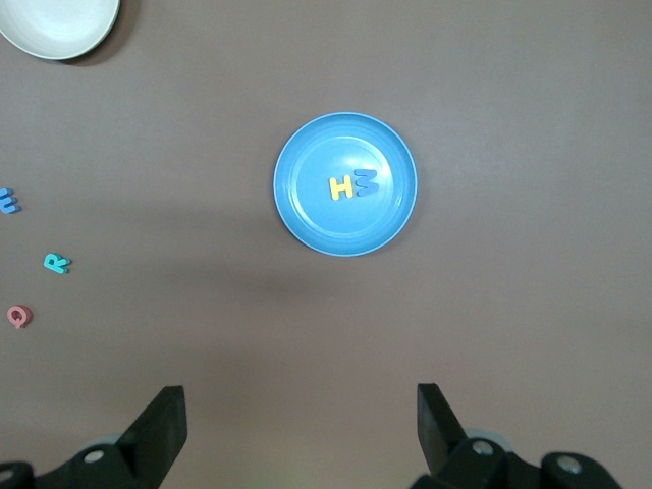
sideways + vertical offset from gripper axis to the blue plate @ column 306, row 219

1.7 centimeters left and 5.0 centimeters up

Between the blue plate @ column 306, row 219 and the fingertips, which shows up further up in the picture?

the blue plate @ column 306, row 219

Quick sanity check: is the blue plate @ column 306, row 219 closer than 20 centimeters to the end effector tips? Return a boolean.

false

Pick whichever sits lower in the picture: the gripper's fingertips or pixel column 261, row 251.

the gripper's fingertips

